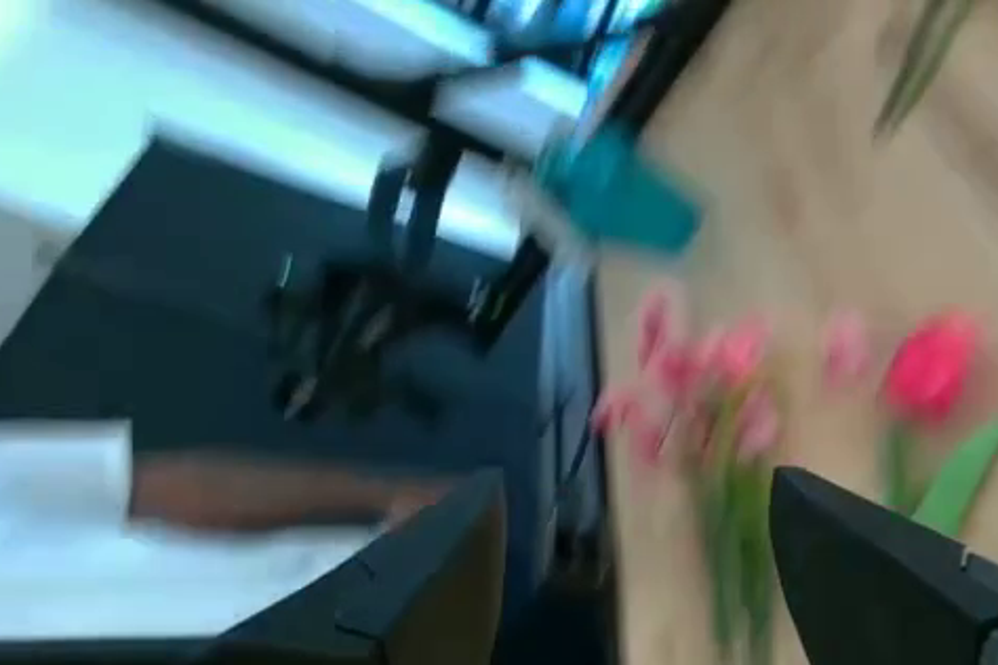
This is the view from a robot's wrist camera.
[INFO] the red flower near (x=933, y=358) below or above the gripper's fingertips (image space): above
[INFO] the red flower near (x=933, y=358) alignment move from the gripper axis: 146 millimeters right, 43 millimeters down
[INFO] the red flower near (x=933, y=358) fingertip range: 247 millimeters
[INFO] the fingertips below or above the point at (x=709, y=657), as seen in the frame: above
